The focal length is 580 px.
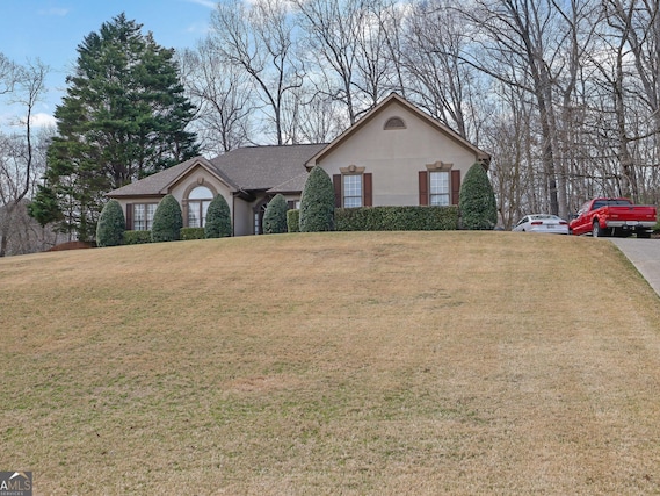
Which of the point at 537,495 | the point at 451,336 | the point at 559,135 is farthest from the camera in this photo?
the point at 559,135

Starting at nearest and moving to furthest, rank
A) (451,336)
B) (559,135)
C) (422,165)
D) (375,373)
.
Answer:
(375,373) → (451,336) → (422,165) → (559,135)

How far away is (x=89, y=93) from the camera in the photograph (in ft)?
138

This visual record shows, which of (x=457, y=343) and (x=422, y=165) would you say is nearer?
(x=457, y=343)

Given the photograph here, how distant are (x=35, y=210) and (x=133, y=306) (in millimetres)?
33138

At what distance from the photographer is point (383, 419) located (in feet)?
20.6

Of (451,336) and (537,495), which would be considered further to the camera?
(451,336)

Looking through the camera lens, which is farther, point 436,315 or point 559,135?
point 559,135

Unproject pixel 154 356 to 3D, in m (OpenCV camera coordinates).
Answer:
(-2.74, 1.69, 9.02)

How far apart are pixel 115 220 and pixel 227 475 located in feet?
86.0

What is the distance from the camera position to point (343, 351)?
8906mm

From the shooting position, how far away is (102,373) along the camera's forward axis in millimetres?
8278

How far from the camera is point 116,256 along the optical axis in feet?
65.1

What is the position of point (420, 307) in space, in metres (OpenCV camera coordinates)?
(1.81, 1.18, 11.56)

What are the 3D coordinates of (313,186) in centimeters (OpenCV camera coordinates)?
(-66, -251, 2353)

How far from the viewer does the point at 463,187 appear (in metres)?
23.1

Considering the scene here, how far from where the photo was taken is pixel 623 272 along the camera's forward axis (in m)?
13.9

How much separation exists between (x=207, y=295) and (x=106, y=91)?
33737 mm

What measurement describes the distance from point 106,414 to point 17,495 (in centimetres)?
174

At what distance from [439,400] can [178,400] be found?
125 inches

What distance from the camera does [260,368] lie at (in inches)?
324

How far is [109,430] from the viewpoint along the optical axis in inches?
249

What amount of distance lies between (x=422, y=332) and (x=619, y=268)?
23.7 feet
